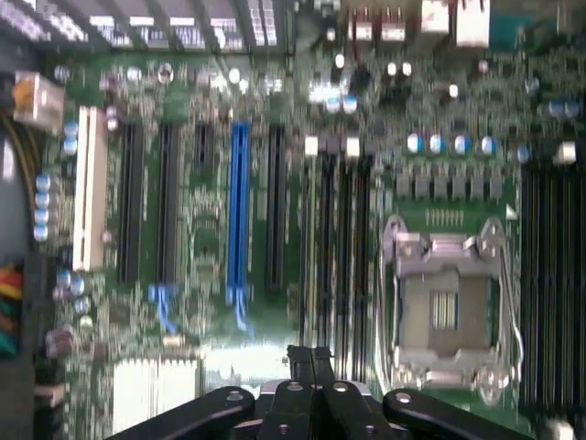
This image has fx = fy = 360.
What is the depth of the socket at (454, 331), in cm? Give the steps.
Real size ~ 8.5 cm
Edge pixels: (447, 233), (459, 388)
Size in the image = sqrt((459 - 447)**2 + (388 - 233)**2) = 155 px
Distance from the camera = focal length * real size / size in the image = 360 * 8.5 / 155 = 19.7 cm
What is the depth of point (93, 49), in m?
0.20
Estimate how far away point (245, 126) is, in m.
0.20
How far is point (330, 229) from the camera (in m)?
0.20
